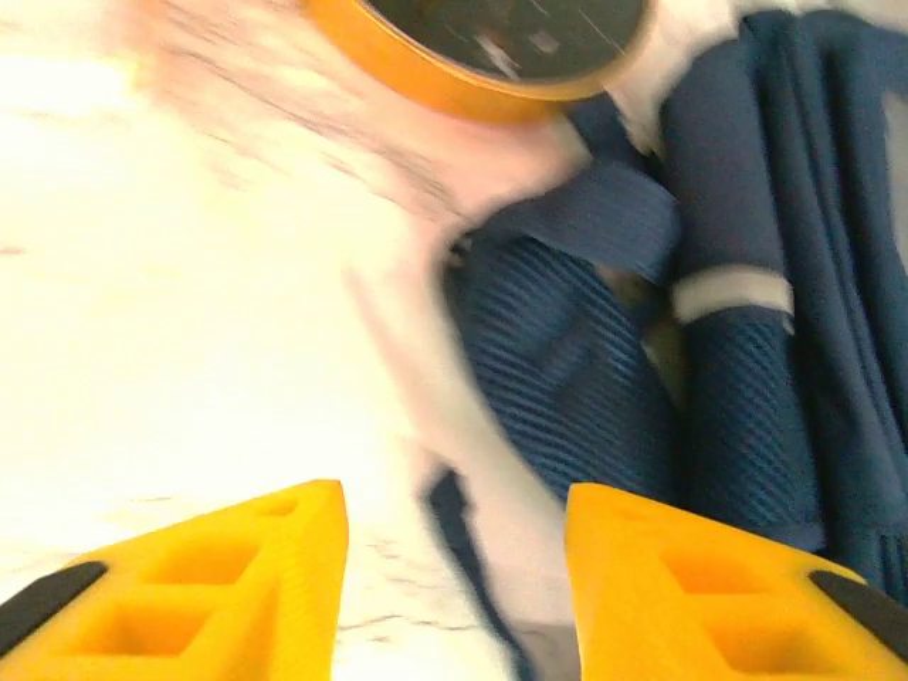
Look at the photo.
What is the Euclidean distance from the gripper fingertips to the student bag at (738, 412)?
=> About 10 centimetres
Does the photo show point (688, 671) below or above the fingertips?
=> Below
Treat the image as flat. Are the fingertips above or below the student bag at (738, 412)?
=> Below
